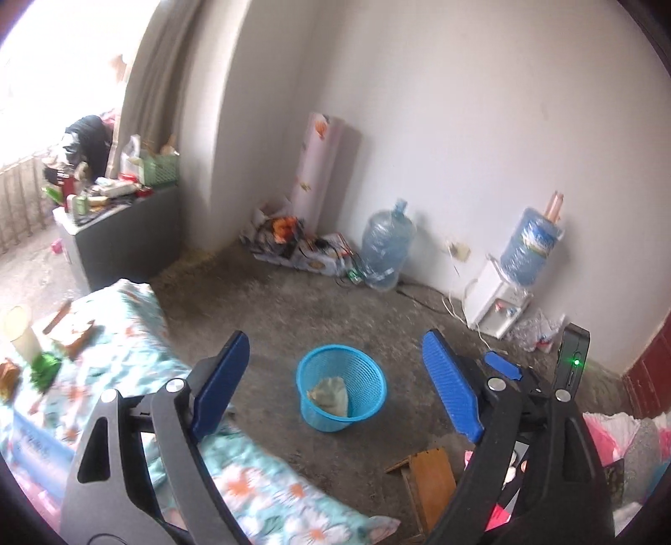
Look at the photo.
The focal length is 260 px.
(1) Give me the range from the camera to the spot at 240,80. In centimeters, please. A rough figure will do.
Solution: 89 cm
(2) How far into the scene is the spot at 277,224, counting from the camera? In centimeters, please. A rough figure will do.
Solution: 131 cm
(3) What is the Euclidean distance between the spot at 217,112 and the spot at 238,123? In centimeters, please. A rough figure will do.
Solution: 16 cm
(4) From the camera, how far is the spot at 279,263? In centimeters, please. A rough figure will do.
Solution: 138 cm
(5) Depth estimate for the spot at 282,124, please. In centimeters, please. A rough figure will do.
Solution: 139 cm
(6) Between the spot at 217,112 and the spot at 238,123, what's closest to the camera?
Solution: The spot at 217,112
